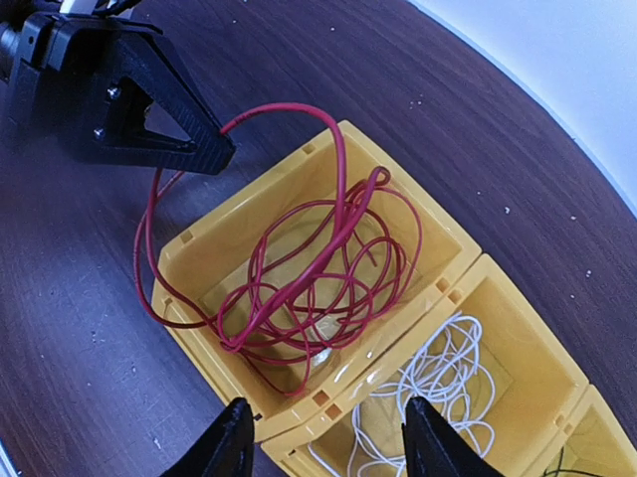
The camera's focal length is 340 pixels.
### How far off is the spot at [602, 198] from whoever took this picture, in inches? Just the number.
11.5

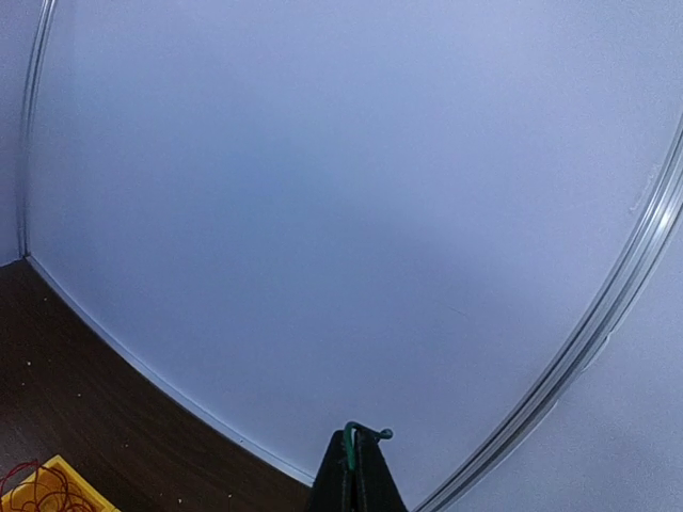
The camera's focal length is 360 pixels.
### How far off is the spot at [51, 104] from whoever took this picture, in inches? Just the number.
23.0

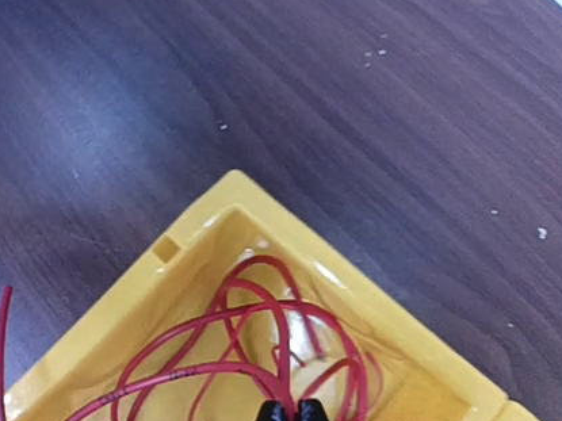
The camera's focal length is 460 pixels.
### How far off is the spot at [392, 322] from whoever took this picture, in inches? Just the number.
5.3

